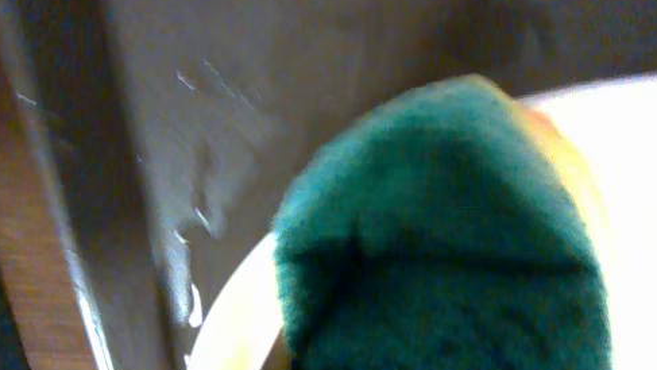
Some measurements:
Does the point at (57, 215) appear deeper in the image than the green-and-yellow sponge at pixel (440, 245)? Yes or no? yes
